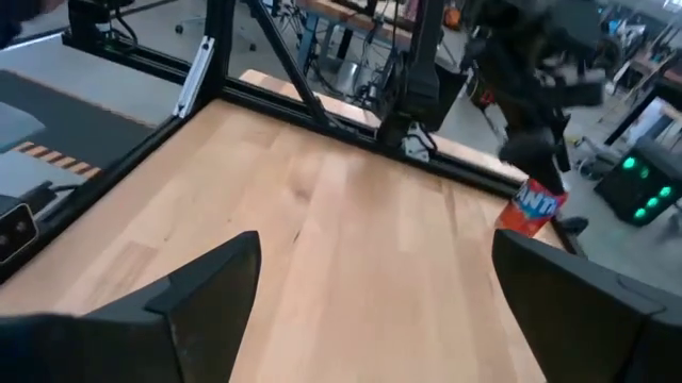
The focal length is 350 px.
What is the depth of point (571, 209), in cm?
275.8
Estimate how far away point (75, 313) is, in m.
0.30
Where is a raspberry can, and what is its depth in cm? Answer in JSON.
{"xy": [534, 205], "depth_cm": 55.2}
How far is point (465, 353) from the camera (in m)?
0.39
